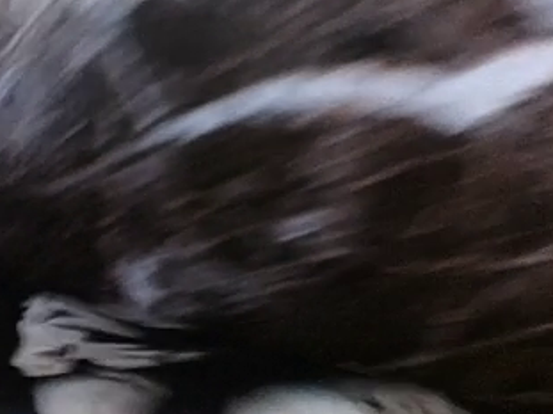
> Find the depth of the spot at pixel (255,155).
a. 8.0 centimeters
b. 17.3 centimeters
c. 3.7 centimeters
a.
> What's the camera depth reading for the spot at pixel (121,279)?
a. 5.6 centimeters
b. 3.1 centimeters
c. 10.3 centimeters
c.
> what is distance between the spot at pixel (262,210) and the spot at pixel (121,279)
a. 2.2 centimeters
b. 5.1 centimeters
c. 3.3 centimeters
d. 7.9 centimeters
c.
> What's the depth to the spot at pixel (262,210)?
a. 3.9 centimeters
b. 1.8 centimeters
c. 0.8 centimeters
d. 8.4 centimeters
d.
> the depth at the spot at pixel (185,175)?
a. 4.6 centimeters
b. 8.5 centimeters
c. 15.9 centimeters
b.
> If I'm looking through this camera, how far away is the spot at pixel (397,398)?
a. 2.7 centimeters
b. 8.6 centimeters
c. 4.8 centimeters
b.
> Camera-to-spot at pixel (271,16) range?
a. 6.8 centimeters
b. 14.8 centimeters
a.
